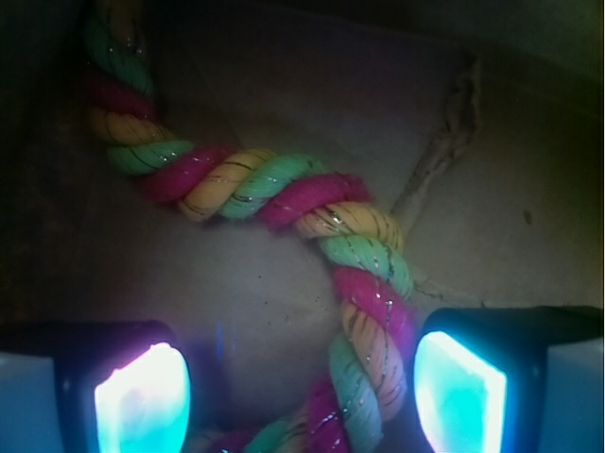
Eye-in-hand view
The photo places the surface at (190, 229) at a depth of 98mm.
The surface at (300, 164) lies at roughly 83mm from the camera.
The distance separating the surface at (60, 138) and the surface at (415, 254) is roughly 112mm.
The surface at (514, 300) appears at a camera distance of 88mm.
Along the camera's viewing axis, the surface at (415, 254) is 92mm out.
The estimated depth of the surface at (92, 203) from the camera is 98mm.
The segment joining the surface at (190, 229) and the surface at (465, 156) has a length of 88mm.
